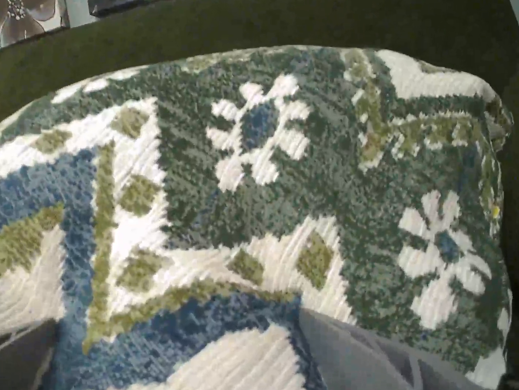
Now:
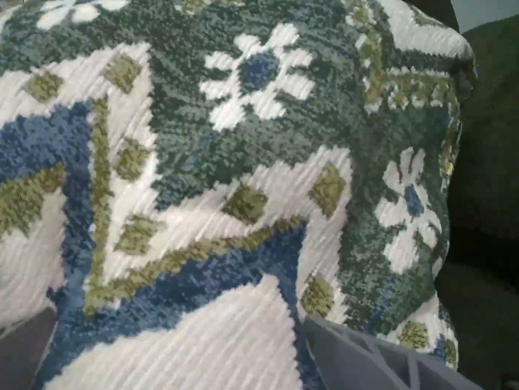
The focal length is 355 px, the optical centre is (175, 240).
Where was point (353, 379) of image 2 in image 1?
on the gripper
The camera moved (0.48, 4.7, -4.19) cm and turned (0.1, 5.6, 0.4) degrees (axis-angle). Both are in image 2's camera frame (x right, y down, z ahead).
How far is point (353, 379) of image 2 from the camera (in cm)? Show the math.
Same point in image 1: it moves with the camera, so can't triangulate
Estimated depth ≈ 8.0 cm
